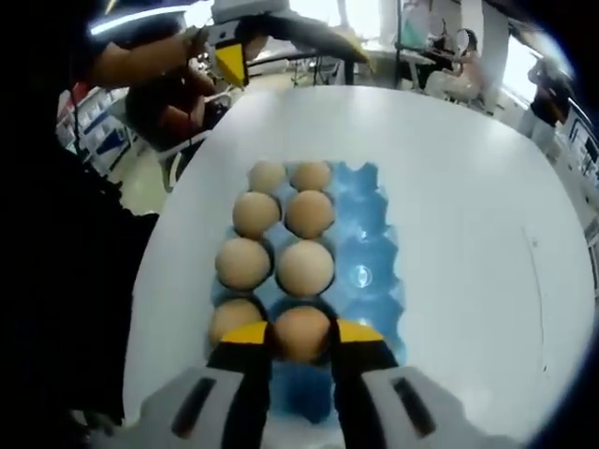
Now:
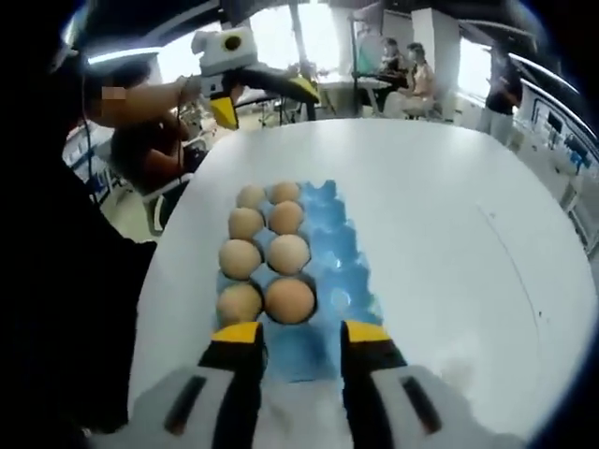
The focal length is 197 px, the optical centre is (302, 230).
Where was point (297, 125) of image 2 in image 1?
[332, 88]
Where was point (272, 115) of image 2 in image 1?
[306, 76]
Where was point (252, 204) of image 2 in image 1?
[266, 187]
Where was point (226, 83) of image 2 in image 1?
[240, 31]
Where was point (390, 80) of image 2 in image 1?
[435, 59]
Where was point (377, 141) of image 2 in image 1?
[424, 122]
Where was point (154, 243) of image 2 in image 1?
[156, 215]
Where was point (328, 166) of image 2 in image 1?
[365, 144]
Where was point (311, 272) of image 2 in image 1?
[332, 300]
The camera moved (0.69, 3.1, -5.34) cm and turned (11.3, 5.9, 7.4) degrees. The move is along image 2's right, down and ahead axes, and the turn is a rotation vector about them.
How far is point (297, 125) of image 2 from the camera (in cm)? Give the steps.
In image 1: (332, 88)
Lens distortion: too large to triangulate
Depth by eye ≈ 54.0 cm
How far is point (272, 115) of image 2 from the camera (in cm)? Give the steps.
In image 1: (306, 76)
Lens distortion: too large to triangulate
Depth by eye ≈ 274.4 cm
